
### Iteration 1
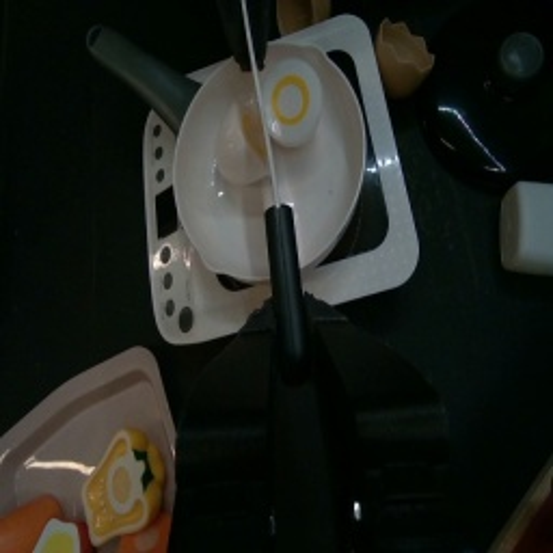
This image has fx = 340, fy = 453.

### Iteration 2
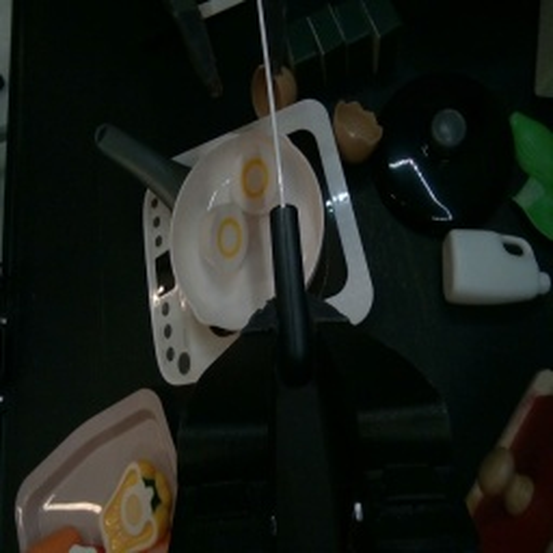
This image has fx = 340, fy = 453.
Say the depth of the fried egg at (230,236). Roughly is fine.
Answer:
26 centimetres.
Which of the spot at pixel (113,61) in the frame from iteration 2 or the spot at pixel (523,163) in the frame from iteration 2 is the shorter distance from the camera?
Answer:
The spot at pixel (523,163) in the frame from iteration 2.
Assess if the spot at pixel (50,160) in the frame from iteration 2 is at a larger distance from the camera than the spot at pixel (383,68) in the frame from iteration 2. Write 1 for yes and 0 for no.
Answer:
1
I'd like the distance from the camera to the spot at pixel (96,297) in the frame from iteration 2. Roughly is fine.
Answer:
32 centimetres.
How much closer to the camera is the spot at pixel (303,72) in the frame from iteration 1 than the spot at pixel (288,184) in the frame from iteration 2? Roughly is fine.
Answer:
6 centimetres.
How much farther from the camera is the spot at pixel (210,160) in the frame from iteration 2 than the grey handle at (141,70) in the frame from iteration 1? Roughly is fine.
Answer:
4 centimetres.
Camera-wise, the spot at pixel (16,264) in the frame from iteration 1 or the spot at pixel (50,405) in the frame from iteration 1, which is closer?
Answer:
The spot at pixel (50,405) in the frame from iteration 1.
